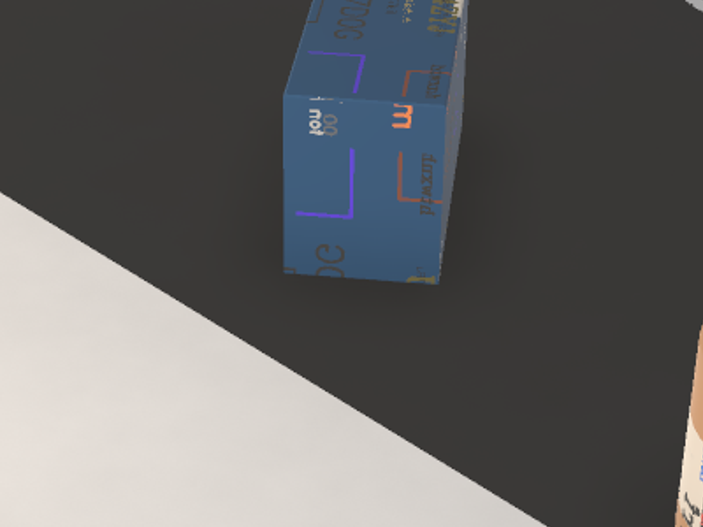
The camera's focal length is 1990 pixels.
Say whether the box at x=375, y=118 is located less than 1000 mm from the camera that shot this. yes
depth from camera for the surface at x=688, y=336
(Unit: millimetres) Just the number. 734
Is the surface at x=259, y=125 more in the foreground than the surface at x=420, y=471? no
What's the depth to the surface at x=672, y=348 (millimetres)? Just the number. 727
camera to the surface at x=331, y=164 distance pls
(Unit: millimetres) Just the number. 736
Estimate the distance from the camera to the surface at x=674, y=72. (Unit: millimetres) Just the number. 908
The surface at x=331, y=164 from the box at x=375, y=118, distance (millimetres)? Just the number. 26
